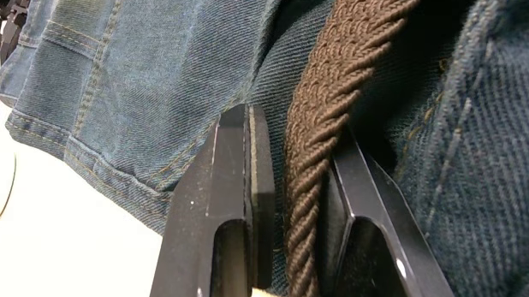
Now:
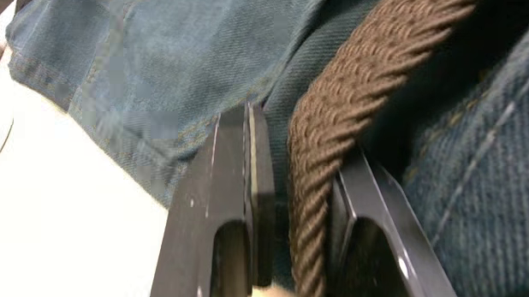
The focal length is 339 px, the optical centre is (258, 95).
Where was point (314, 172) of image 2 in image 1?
moved
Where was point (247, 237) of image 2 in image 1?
on the gripper
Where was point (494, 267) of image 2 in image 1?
on the gripper
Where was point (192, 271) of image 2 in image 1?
on the gripper
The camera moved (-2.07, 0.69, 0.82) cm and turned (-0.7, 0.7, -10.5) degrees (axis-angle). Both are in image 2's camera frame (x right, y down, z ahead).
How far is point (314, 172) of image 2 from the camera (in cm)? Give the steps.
Same point in image 1: it moved, so can't triangulate
Depth by eye ≈ 6.5 cm
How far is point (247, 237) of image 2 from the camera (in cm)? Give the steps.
Same point in image 1: it moves with the camera, so can't triangulate
Depth by eye ≈ 5.8 cm
